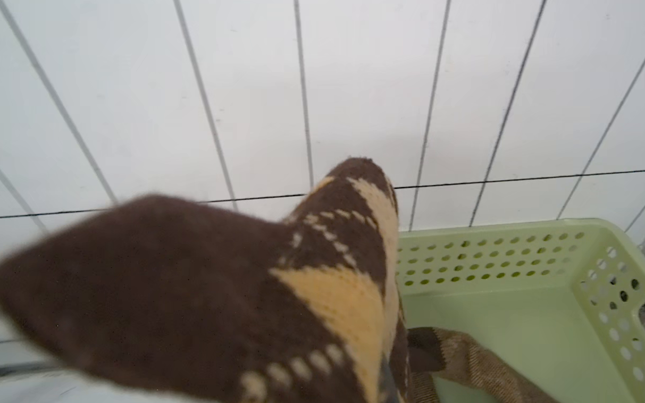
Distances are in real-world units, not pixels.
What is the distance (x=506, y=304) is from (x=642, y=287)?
10.8 centimetres

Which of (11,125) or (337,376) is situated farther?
(11,125)

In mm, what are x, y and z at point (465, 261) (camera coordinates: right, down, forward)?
(129, 49, 316)

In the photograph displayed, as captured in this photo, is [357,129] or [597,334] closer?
[357,129]

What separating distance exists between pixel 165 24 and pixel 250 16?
0.04 meters

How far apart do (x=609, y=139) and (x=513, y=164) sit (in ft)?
0.23

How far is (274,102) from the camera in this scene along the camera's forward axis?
215 mm

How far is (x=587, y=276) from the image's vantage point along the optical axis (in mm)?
319

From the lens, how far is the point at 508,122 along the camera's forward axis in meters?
0.23

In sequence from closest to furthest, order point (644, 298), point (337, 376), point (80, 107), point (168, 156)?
point (337, 376)
point (80, 107)
point (168, 156)
point (644, 298)

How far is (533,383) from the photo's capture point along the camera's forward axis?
0.28 metres

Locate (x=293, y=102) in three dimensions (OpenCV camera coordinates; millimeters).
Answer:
(-17, -57, 216)

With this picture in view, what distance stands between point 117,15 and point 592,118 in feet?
0.96

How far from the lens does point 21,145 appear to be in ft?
0.76

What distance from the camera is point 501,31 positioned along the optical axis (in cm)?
18.7

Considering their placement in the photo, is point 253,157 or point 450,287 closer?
point 253,157

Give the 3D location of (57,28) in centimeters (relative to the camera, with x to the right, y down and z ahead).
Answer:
(-13.1, -8.1, 18.4)

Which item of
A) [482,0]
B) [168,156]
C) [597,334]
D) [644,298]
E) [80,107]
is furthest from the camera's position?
[597,334]

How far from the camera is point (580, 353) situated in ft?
1.00

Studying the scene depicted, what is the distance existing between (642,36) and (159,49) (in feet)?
0.91

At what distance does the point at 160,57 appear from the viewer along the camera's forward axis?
0.638ft

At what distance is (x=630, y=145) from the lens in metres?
0.24

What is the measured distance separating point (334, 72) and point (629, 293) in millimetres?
291
